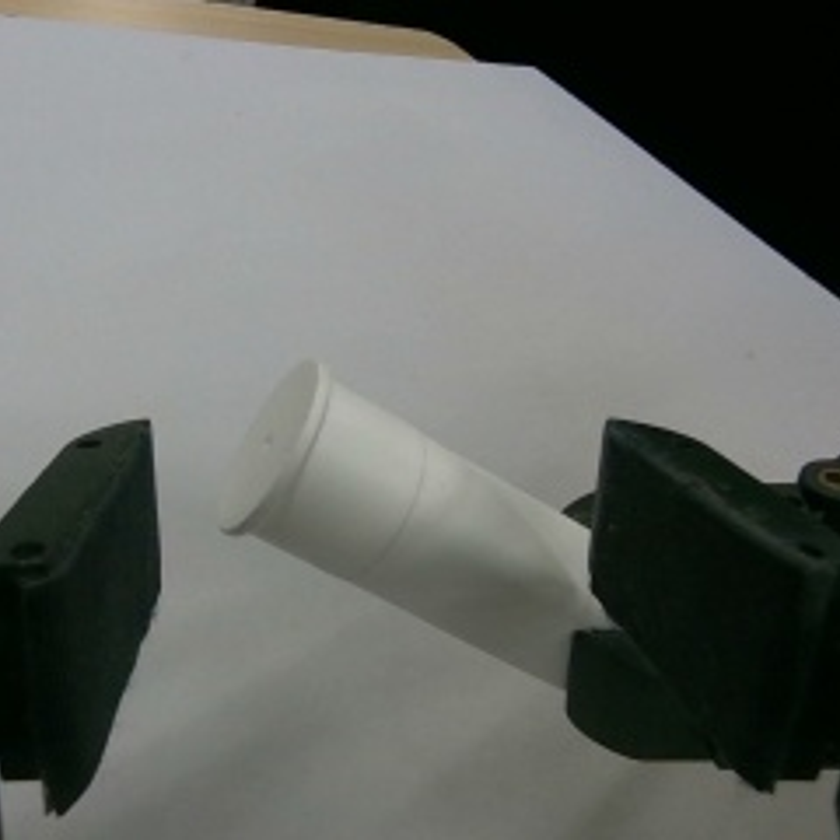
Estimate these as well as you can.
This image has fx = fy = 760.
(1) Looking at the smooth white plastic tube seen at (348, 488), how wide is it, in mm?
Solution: about 23 mm
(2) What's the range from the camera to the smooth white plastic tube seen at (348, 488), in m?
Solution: about 0.100 m
